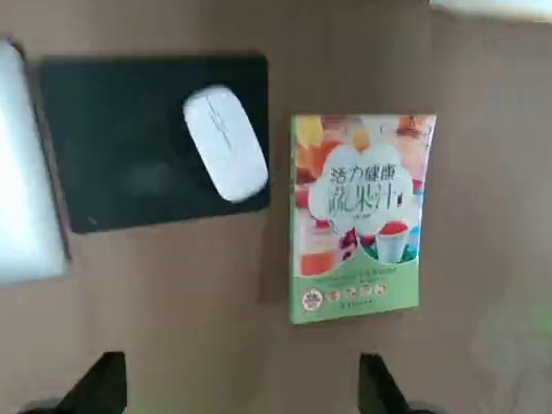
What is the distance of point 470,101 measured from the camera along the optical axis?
50.6cm

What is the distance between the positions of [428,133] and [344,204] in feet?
0.435

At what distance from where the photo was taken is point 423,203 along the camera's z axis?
53.7 centimetres

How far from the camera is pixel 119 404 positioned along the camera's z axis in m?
0.132

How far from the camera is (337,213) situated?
0.472 meters

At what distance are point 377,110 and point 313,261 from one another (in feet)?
0.613

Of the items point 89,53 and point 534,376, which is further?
point 534,376

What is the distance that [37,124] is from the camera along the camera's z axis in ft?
1.159

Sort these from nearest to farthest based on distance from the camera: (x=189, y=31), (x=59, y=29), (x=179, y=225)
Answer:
(x=59, y=29), (x=189, y=31), (x=179, y=225)

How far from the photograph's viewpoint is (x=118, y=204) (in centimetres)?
39.9

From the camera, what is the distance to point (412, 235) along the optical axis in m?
0.513

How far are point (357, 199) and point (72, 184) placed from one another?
0.303 m

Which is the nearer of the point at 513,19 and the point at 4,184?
the point at 4,184

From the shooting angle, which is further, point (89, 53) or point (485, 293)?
point (485, 293)

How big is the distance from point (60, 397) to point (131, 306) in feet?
0.418

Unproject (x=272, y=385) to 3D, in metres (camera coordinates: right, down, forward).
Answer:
(-0.004, 0.246, 0.548)

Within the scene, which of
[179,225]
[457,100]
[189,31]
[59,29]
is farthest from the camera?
[457,100]

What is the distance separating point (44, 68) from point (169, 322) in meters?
0.287

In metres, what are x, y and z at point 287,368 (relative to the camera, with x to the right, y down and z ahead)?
(0.016, 0.222, 0.548)

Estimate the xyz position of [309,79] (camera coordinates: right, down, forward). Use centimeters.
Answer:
(3.4, -13.2, 42.8)

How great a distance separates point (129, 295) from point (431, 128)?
15.51 inches

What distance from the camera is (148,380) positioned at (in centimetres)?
47.8

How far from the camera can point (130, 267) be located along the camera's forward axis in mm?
426
